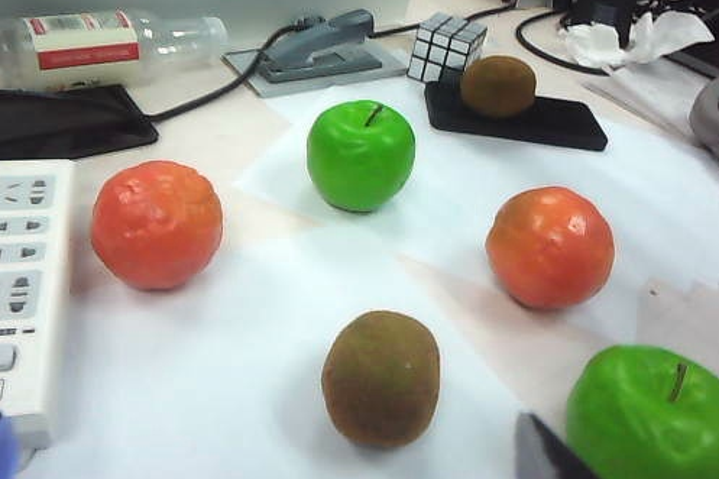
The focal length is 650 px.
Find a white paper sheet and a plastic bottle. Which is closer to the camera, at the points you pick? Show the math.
White paper sheet: at (191, 395), depth ≈ 34.2 cm
Plastic bottle: at (128, 45), depth ≈ 56.0 cm
Compare the depths: 34.2 < 56.0
Closer: white paper sheet
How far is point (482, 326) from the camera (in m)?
0.41
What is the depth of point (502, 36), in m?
0.82
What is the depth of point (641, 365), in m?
0.32
